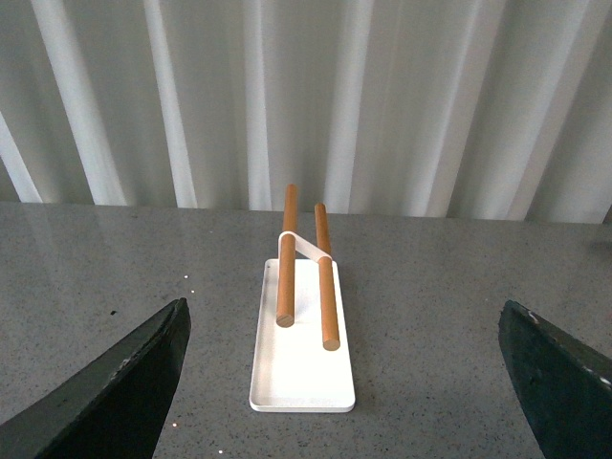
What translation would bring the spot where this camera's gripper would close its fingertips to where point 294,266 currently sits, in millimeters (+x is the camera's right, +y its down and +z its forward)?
(-20, 8, 259)

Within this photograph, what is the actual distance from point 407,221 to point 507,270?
0.661 ft

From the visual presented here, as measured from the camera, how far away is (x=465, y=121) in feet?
2.08

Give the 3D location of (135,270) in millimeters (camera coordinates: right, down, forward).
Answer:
(-253, 52, 565)

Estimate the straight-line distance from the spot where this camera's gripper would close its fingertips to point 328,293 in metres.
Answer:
0.26

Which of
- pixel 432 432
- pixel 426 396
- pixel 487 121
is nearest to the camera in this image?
pixel 432 432

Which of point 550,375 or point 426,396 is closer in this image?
point 550,375

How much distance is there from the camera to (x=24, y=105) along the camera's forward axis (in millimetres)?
646

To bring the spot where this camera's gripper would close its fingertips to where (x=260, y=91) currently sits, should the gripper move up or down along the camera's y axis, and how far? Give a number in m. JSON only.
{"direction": "up", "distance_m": 0.250}

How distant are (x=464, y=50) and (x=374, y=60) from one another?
0.13 metres

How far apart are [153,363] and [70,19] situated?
0.66m

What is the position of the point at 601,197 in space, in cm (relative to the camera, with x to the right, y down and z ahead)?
(56.8, -7.2, 72.4)

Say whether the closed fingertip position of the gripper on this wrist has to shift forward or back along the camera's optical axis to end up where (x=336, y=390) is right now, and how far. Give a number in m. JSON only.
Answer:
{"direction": "forward", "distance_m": 0.294}

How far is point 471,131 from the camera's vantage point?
0.67m

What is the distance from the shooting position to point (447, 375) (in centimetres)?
42.0

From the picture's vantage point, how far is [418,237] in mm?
688

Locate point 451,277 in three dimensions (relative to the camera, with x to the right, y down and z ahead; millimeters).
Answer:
(224, 65, 583)

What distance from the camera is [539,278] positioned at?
23.29 inches

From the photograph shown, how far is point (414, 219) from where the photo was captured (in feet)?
2.47

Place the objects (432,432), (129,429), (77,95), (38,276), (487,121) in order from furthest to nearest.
1. (487,121)
2. (77,95)
3. (38,276)
4. (432,432)
5. (129,429)

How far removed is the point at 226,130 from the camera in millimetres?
683

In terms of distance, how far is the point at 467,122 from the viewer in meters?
0.64

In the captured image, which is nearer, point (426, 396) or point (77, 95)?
point (426, 396)

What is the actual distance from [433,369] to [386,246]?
10.40 inches

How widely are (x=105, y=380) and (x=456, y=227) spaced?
0.74 metres

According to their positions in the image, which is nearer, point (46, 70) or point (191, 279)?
point (191, 279)

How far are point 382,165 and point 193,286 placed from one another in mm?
399
